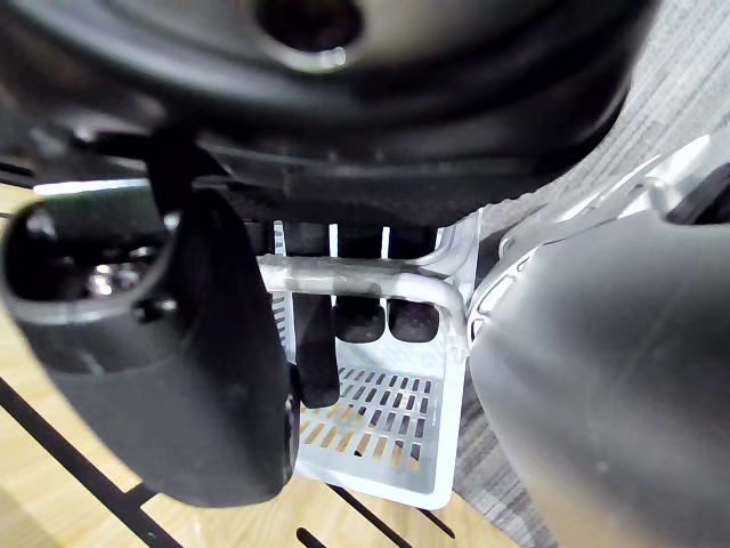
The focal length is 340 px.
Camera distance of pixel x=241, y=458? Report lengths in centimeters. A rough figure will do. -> 6 centimeters.
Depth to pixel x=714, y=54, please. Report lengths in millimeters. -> 489 millimeters.
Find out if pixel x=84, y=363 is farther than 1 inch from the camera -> Yes.
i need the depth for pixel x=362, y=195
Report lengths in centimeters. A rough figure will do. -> 6 centimeters.
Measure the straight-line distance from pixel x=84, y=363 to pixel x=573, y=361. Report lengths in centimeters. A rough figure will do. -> 9 centimeters.
